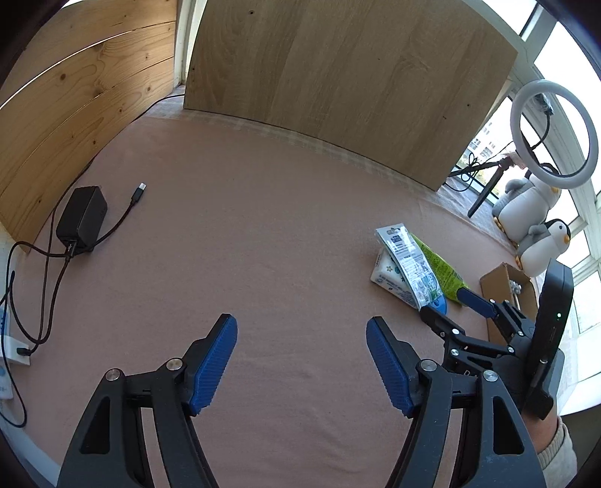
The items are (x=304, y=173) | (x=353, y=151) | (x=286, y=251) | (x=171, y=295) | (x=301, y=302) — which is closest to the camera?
(x=171, y=295)

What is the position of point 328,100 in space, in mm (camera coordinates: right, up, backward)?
(45, 263, -327)

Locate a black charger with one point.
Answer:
[81,218]

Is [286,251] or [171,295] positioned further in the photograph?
[286,251]

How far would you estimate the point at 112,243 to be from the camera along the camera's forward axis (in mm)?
188

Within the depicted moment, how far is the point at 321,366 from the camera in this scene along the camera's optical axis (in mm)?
198

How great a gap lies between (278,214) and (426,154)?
0.329 meters

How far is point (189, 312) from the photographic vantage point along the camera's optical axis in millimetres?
186

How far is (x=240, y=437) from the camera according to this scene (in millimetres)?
145

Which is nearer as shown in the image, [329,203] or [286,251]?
[286,251]

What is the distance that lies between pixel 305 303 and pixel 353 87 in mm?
347

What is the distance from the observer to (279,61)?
0.276 m

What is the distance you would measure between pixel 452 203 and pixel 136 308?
59.5 cm

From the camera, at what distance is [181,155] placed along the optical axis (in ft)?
0.898

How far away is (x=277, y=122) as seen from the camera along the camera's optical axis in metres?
0.362

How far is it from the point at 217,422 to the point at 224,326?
121 millimetres

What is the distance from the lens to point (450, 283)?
0.929ft

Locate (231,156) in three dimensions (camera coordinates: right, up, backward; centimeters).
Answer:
(-9.9, 14.1, -29.8)
